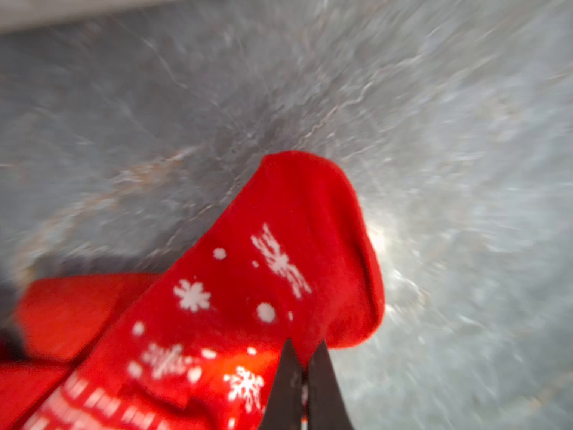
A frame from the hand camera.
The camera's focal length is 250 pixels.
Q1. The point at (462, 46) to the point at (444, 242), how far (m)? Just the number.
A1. 0.082

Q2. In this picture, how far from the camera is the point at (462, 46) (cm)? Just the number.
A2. 9.8

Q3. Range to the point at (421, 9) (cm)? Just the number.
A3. 9.3

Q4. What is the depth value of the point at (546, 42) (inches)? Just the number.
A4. 3.9

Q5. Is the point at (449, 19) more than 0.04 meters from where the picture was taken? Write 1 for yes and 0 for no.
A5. 1

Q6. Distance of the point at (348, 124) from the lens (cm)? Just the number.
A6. 10.5

